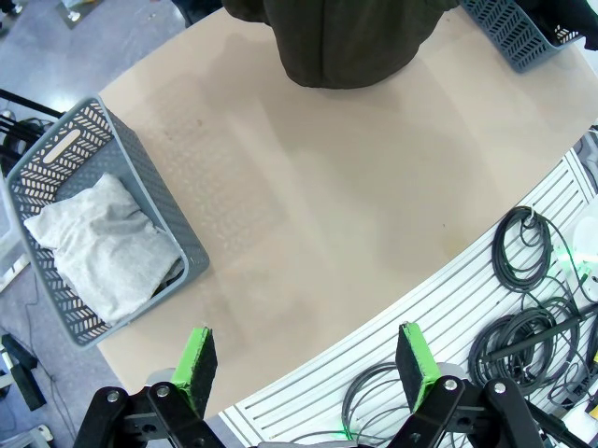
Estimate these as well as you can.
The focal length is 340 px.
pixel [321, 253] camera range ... 19.6 inches
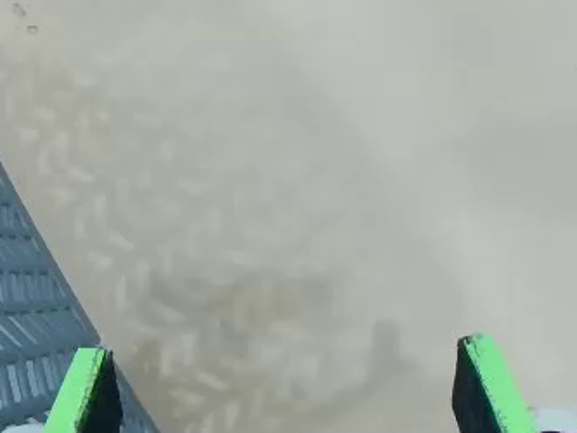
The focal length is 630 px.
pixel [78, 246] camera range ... 10.3 inches
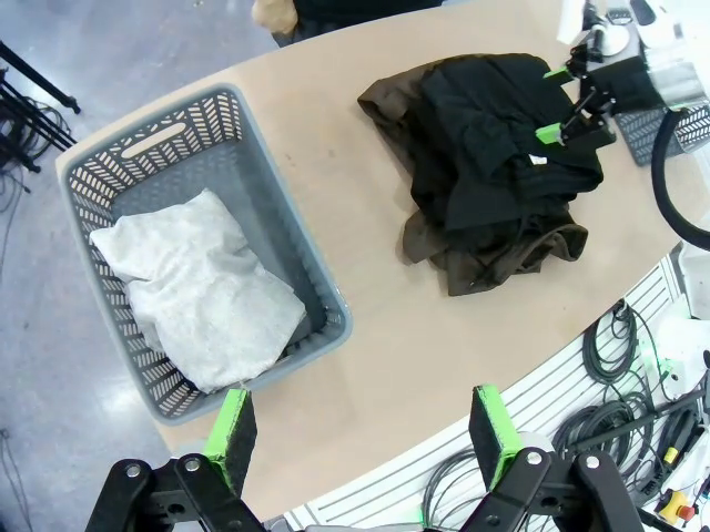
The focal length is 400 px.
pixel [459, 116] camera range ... 17.0 inches
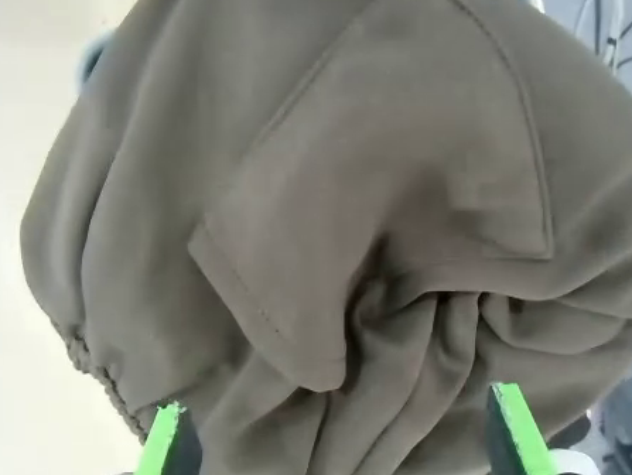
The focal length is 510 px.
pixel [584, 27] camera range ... 43.9 inches
